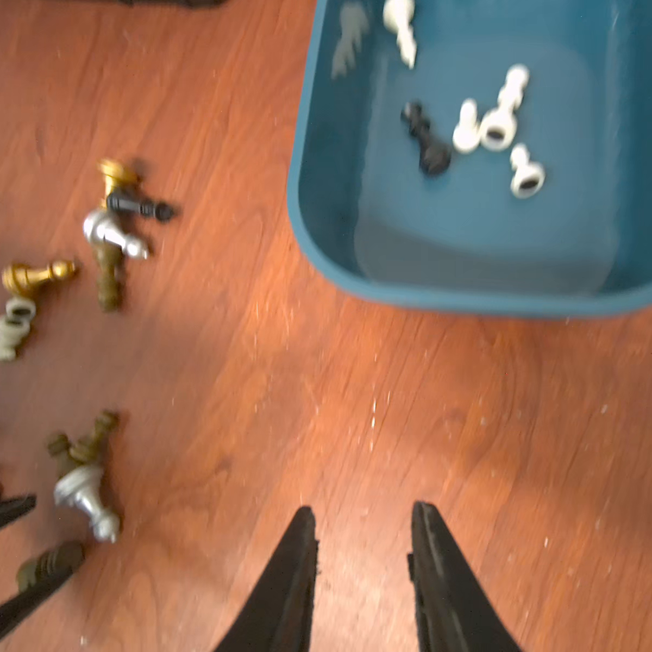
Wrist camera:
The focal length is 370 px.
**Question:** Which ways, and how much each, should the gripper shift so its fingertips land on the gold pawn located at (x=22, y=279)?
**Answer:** Left: 23.8 cm, up: 0.2 cm, forward: 16.7 cm.

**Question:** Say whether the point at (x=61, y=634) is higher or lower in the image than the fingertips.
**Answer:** Lower.

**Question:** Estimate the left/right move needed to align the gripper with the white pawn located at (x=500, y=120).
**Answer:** Right: 6.7 cm.

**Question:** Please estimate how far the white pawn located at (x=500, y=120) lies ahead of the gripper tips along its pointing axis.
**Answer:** Roughly 15.8 cm.

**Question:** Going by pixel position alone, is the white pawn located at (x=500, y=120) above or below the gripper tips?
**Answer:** Above.

